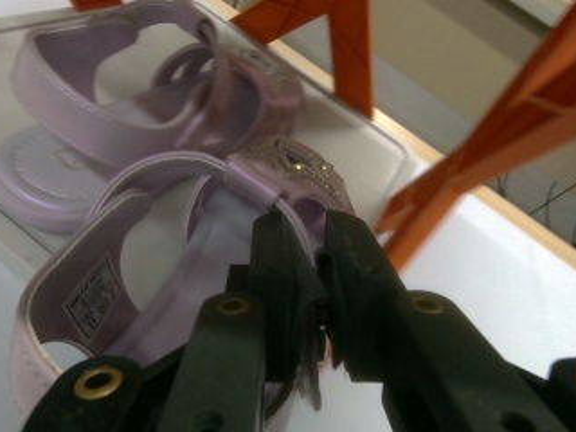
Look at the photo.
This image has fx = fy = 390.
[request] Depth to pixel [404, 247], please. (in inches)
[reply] Around 6 inches
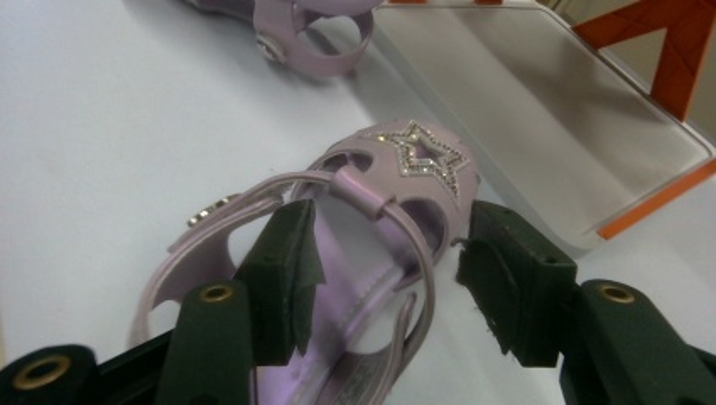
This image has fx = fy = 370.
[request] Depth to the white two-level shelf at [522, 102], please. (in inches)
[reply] Around 11 inches
